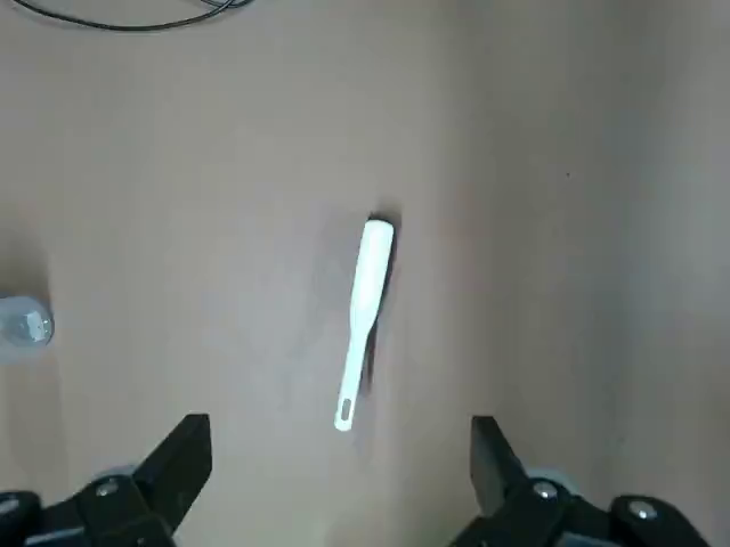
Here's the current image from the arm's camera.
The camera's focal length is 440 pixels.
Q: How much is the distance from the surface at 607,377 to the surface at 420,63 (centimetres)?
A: 51.1
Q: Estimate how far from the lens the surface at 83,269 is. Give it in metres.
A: 0.645
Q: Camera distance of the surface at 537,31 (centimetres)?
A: 57.5
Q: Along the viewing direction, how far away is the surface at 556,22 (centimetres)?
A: 57.3
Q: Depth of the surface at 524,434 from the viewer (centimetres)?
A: 64.6
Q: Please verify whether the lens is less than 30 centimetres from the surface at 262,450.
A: no
